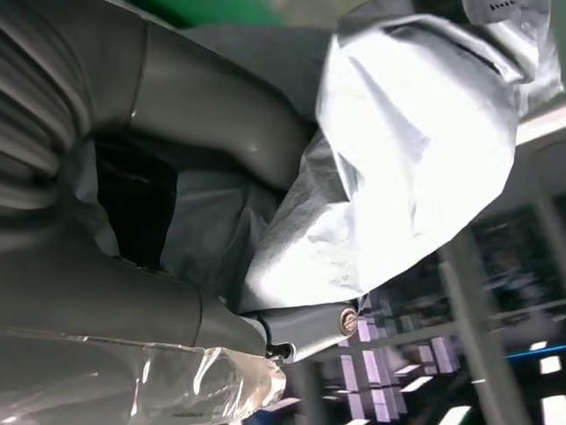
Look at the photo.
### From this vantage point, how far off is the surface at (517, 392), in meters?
2.362 m

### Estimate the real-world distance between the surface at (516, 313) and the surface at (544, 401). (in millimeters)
563 mm

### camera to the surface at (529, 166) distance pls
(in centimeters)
273.9 cm

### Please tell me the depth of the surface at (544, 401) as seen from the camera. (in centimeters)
238.3 cm

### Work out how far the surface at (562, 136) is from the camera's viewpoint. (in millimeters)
2691 mm

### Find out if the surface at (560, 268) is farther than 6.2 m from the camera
Nope

